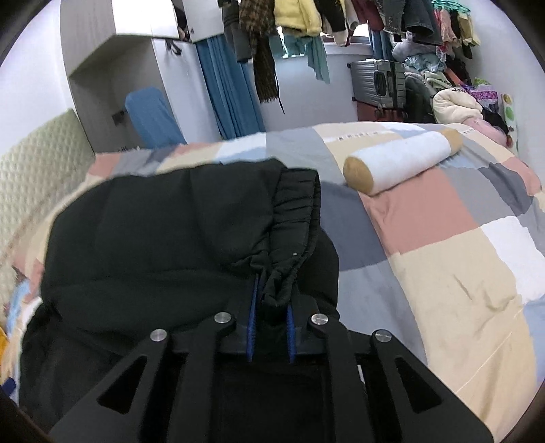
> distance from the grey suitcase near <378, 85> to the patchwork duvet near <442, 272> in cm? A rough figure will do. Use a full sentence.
The Euclidean distance from the grey suitcase near <378, 85> to the patchwork duvet near <442, 272> measures 161cm.
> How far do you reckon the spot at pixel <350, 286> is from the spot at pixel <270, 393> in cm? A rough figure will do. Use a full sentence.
A string stretched from the spot at pixel <350, 286> to the spot at pixel <270, 393> would measure 15cm.
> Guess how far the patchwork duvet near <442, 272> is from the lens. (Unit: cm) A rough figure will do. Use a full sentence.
The range from the camera to the patchwork duvet near <442, 272> is 19cm.
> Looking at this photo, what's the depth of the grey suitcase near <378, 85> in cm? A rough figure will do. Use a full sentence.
The range from the camera to the grey suitcase near <378, 85> is 117cm.
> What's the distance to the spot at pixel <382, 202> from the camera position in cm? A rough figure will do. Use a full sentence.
The depth at the spot at pixel <382, 202> is 30cm.
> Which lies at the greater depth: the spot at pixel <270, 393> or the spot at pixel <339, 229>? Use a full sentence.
Measured from the camera, the farther of the spot at pixel <270, 393> and the spot at pixel <339, 229> is the spot at pixel <339, 229>.
